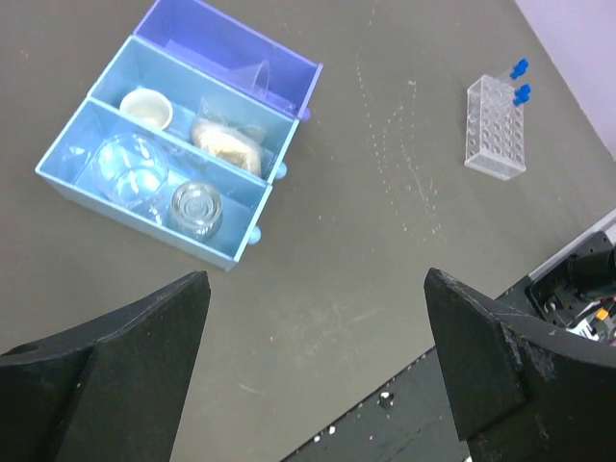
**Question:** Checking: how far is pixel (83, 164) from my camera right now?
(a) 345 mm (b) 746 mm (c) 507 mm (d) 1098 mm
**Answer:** a

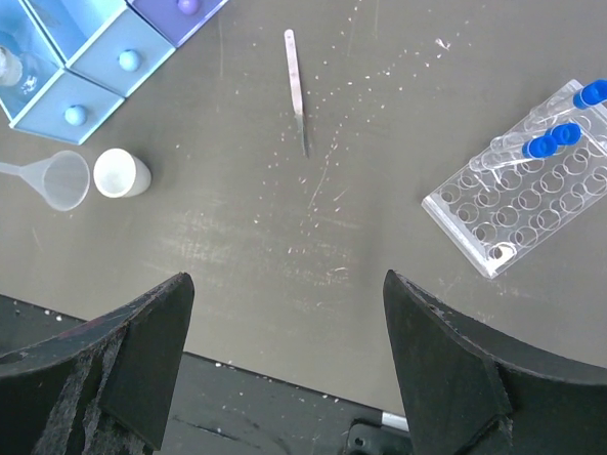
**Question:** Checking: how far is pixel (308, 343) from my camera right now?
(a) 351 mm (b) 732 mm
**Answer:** a

